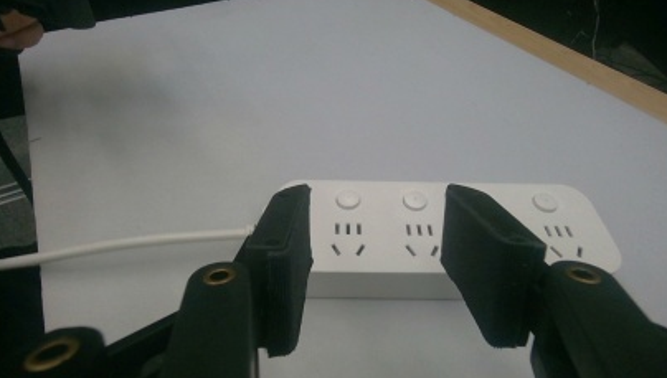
(1) What is the depth value of the surface at column 10, row 271? Reply in plain English.
Solution: The depth of the surface at column 10, row 271 is 223 mm.
(2) I'm trying to figure out how much farther back the surface at column 142, row 139 is than the surface at column 91, row 316. Any idea? Reply in plain English.
Solution: The camera's distance to the surface at column 142, row 139 is greater than its distance to the surface at column 91, row 316 by 101 mm.
(3) Work out how far the surface at column 334, row 40 is from the camera's viewpoint. Reply in plain English.
Solution: The estimated depth of the surface at column 334, row 40 from the camera is 423 mm.
(4) Next: the surface at column 7, row 228 or the surface at column 114, row 187, which is closer to the camera? Reply in plain English.
Solution: Of the surface at column 7, row 228 and the surface at column 114, row 187, the shallower in depth is the surface at column 114, row 187.
(5) From where this photo was taken, how far away is the surface at column 246, row 55? Reply in plain English.
Solution: From the viewpoint of this photo, the surface at column 246, row 55 is 398 mm away.
(6) What is the true 3D distance from the surface at column 334, row 40 to the surface at column 91, row 316? Reply in plain English.
Solution: The surface at column 334, row 40 and the surface at column 91, row 316 are 360 mm apart.
